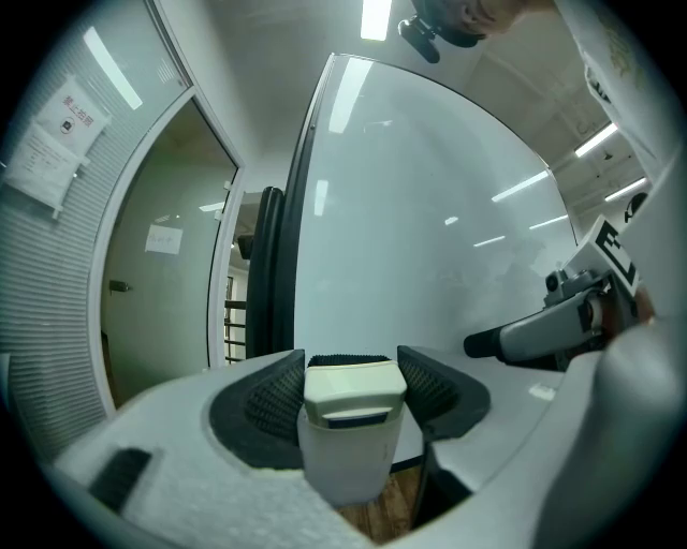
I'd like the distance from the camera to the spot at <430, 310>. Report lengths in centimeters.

15.8cm

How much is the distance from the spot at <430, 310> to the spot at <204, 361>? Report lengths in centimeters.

168.6cm

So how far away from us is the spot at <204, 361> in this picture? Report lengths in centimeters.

100.4cm

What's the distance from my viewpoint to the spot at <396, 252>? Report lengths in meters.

0.161m

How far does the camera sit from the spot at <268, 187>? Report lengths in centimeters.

13.4cm

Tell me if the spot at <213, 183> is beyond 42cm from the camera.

yep

